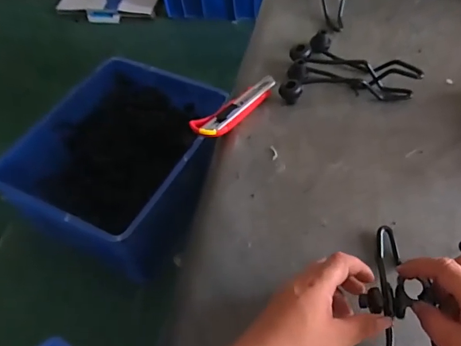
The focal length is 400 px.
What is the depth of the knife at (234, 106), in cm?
60.2
